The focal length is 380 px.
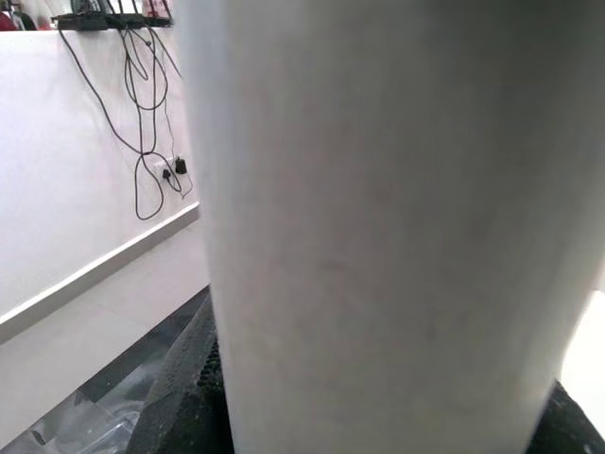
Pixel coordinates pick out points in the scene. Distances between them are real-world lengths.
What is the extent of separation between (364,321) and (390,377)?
0.010m

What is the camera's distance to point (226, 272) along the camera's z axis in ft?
0.184

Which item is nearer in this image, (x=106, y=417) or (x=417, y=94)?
(x=417, y=94)

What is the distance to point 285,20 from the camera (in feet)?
0.134

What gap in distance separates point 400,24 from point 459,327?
0.038m

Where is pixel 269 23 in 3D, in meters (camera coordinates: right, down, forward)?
(-0.003, -0.022, 0.041)

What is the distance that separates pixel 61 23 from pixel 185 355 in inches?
52.34

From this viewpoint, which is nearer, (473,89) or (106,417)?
(473,89)

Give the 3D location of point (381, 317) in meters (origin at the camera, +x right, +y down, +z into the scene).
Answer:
(0.011, 0.012, 0.051)

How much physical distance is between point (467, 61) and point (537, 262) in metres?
0.026

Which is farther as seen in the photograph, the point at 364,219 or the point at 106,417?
the point at 106,417

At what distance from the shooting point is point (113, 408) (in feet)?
0.584

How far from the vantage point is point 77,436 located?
16.7cm

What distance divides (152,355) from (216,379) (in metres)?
0.160

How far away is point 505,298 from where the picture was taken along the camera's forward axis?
0.049m

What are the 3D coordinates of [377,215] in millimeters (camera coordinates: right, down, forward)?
(9, -1, 46)

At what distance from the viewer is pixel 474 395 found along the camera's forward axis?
0.056m

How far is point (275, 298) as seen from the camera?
0.053 m

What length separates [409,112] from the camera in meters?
0.041

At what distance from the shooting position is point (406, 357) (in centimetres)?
5.3
